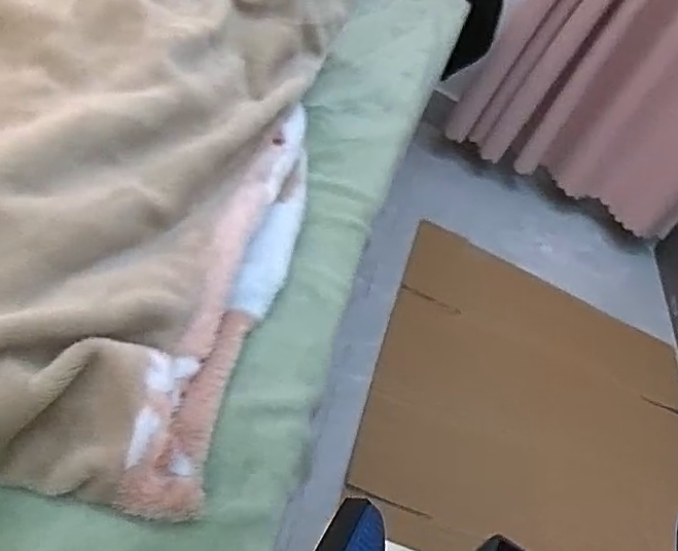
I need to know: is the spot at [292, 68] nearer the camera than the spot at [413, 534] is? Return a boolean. True
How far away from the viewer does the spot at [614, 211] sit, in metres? 1.594
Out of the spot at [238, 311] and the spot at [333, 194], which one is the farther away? spot at [333, 194]
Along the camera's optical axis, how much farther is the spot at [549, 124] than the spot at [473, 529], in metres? 0.658
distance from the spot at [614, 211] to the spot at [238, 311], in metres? 1.494
